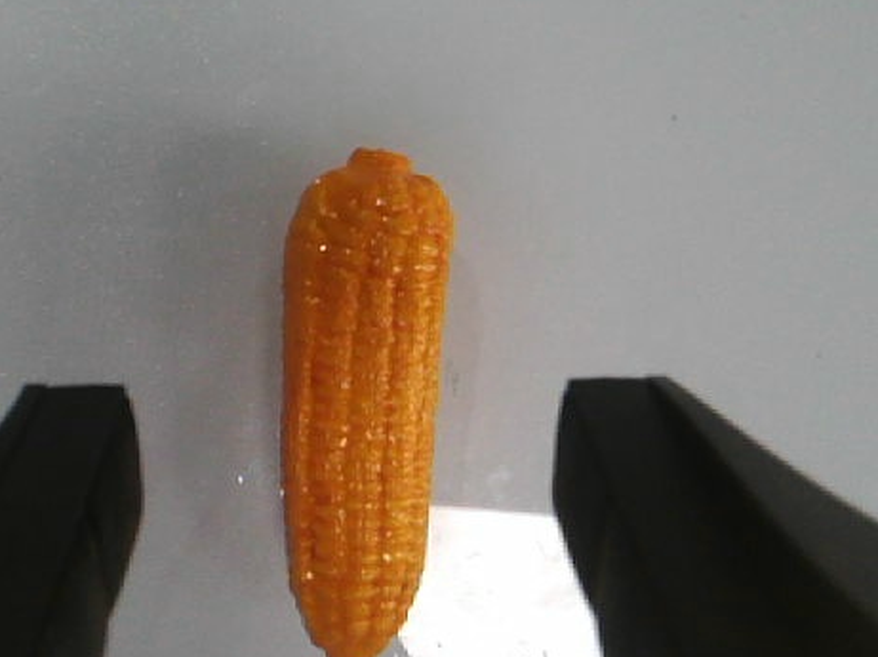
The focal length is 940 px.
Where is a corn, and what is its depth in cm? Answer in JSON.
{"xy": [372, 231], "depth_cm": 24.6}
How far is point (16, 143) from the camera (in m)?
0.29
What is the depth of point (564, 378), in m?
0.29
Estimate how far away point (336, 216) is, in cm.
24.9
